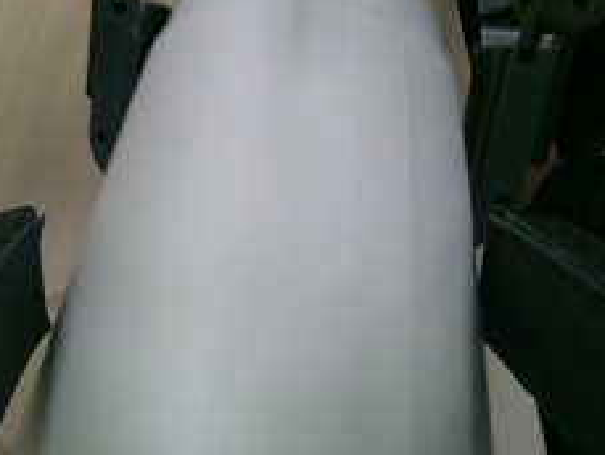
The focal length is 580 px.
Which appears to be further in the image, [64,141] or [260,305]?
[64,141]

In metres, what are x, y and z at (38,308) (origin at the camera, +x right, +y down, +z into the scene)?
(-0.042, 0.013, 0.086)

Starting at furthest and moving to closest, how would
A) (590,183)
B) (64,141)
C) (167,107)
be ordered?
1. (590,183)
2. (64,141)
3. (167,107)

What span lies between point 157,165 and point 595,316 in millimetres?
61

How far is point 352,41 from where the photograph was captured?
9.8 centimetres

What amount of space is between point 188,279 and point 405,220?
0.035 metres

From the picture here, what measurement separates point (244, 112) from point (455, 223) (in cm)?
3.9

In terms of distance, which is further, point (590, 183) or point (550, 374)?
point (590, 183)

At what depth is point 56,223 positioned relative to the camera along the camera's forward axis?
19.6cm

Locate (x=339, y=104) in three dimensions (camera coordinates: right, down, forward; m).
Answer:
(0.005, -0.018, 0.086)

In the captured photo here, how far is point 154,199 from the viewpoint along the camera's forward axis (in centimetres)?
8.6

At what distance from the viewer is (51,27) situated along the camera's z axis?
24.9 cm

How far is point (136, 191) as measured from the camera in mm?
88

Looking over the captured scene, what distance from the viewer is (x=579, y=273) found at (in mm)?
74

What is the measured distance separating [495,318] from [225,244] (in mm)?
43

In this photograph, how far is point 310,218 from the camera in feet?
0.257

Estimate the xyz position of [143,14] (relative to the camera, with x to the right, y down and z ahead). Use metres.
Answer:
(-0.031, -0.042, 0.109)

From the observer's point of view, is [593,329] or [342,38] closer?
[593,329]

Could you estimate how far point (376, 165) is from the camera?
9.1 cm

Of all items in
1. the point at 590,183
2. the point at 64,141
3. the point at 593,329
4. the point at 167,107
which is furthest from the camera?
the point at 590,183

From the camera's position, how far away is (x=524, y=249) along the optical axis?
84 mm

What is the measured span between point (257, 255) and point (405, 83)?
0.044 metres

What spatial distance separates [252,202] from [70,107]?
0.587 ft
